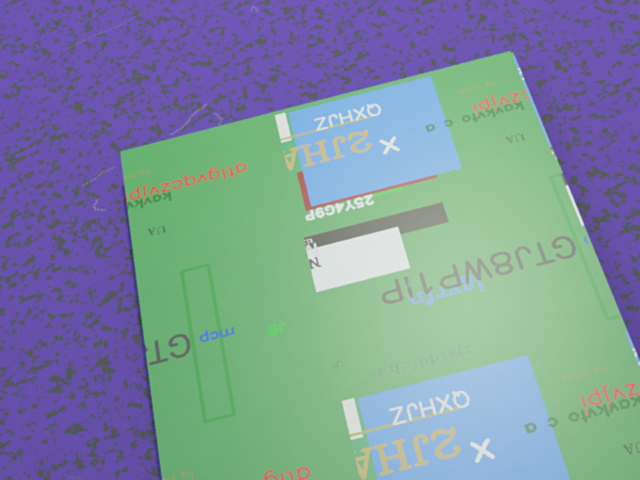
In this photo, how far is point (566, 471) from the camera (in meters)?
0.428

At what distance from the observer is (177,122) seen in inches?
22.40

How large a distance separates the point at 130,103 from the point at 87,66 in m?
0.033

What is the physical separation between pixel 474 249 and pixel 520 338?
0.041m

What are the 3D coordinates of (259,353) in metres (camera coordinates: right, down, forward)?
(-0.020, 0.038, 0.475)

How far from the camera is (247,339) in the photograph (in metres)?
0.479

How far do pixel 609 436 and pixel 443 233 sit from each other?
0.098m

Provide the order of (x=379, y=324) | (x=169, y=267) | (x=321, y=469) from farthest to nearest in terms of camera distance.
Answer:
(x=169, y=267), (x=379, y=324), (x=321, y=469)

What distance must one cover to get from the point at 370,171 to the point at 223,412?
11.0 cm

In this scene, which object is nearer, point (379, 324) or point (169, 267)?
point (379, 324)

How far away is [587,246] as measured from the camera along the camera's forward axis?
18.87 inches

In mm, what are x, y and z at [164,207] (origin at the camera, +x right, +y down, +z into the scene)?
(-57, -12, 524)

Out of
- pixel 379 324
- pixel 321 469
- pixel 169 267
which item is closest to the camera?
pixel 321 469

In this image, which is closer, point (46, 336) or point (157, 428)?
point (157, 428)

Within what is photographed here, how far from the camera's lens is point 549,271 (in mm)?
475

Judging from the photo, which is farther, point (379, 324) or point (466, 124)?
point (466, 124)

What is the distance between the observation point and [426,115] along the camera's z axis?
1.740 feet

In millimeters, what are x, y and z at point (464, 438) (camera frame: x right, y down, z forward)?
(45, 62, 441)

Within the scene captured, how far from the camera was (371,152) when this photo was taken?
1.717ft

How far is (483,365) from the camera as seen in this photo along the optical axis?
0.456m

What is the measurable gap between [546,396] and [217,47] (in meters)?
0.227

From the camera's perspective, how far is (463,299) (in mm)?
474

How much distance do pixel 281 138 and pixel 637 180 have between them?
0.433 feet
